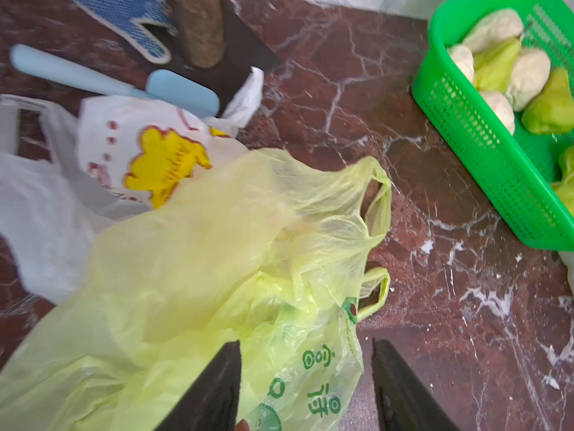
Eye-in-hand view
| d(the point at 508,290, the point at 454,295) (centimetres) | 9.2 |
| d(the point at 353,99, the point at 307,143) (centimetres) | 10.2 |
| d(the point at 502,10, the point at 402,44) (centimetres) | 14.6 |
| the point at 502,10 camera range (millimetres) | 349 |
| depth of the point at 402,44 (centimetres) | 39.5 |
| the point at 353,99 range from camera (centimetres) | 35.9 |
